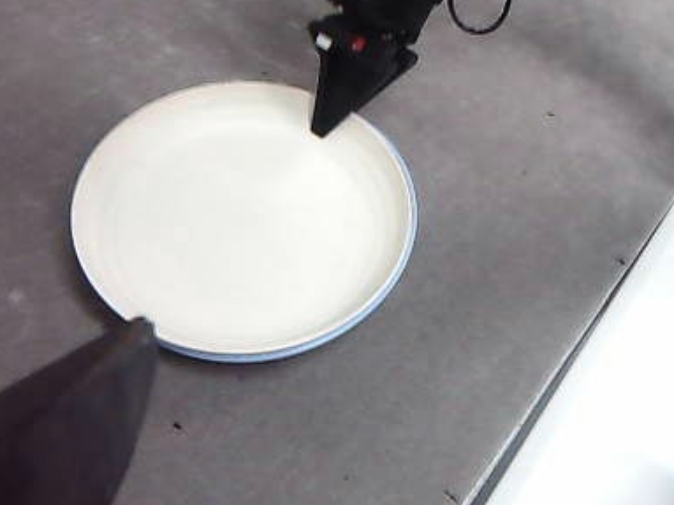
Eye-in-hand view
left or right the blue plate @ (402, 248) = Left
fingertips to the blue plate @ (402, 248) along approach axis = 38.1 cm
